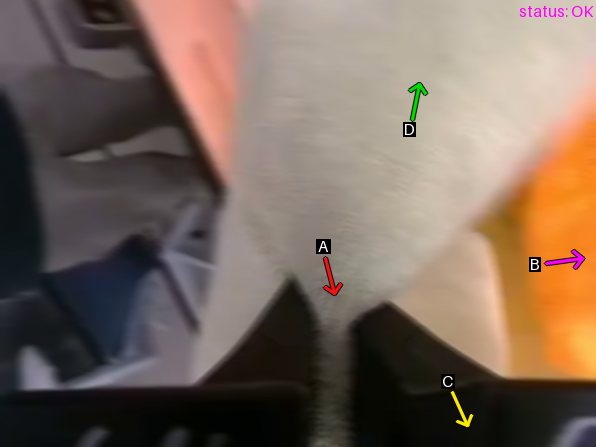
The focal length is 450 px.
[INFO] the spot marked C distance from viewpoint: 4.1cm.
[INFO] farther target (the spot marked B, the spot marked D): The spot marked B.
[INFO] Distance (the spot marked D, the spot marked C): 9.2cm.
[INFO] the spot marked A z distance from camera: 9.3cm.
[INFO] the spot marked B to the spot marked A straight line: 16.3cm.
